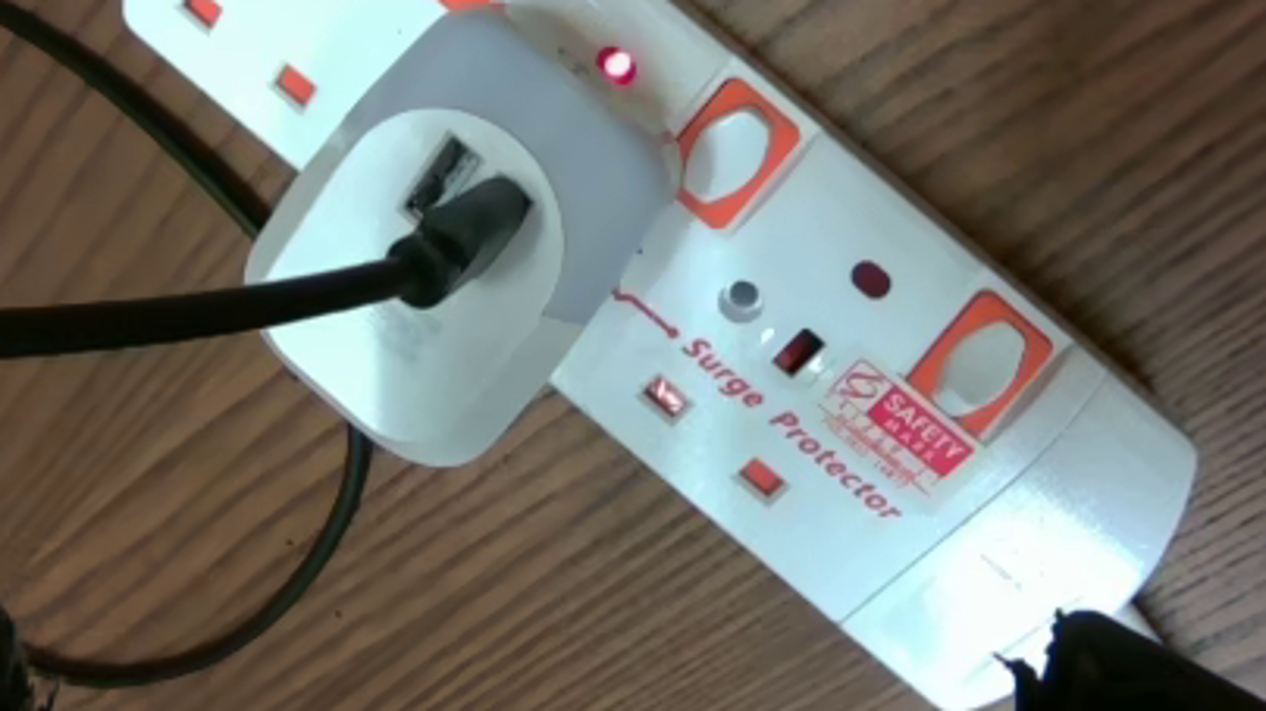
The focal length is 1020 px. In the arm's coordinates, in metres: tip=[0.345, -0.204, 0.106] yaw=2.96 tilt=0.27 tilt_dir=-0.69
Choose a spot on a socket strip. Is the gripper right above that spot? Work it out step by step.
Socket strip: at (822, 368)
Where the gripper would land: (673, 343)
Offset right in the image ~ 0.026 m
Offset up in the image ~ -0.002 m
Image right, in the arm's axes = (cos(yaw), sin(yaw)) = (cos(2.96), sin(2.96)) = (-0.984, 0.181)
Image up, in the arm's axes = (-sin(yaw), cos(yaw)) = (-0.181, -0.984)
Move = offset right * image right + offset up * image up = 0.026 * (-0.984, 0.181) + (-0.002) * (-0.181, -0.984) = (-0.025, 0.007) m
Target = tip + move = (0.345, -0.204) + (-0.025, 0.007) = (0.320, -0.197) m
Length of the move = sqrt((-0.025)**2 + 0.007**2) = 0.026 m
Lined up (within 0.02 m)? 0.026 >= 0.02, so no
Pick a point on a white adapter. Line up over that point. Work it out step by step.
White adapter: at (474, 114)
Where the gripper would land: (673, 343)
Offset right in the image ~ -0.024 m
Offset up in the image ~ 0.042 m
Image right, in the arm's axes = (cos(yaw), sin(yaw)) = (cos(2.96), sin(2.96)) = (-0.984, 0.181)
Image up, in the arm's axes = (-sin(yaw), cos(yaw)) = (-0.181, -0.984)
Move = offset right * image right + offset up * image up = -0.024 * (-0.984, 0.181) + 0.042 * (-0.181, -0.984) = (0.016, -0.046) m
Target = tip + move = (0.345, -0.204) + (0.016, -0.046) = (0.361, -0.250) m
Length of the move = sqrt(0.016**2 + (-0.046)**2) = 0.049 m
Lined up already (within 0.02 m)? 0.049 >= 0.02, so no
